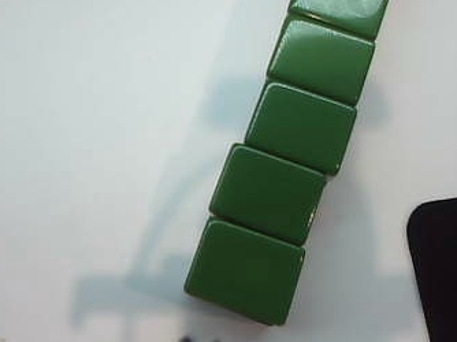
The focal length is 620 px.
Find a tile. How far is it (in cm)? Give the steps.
Location: (244, 270)
Endpoints: (194, 255), (295, 289)
Span in the image = sqrt((295 - 194)^2 + (289 - 255)^2) = 107 px
Actual span: about 4.4 cm
Distance = focal length * actual span / span in the image = 620 * 4.4 / 107 = 25.5 cm
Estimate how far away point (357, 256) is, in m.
0.302
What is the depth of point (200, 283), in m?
0.254
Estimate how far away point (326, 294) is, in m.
0.297
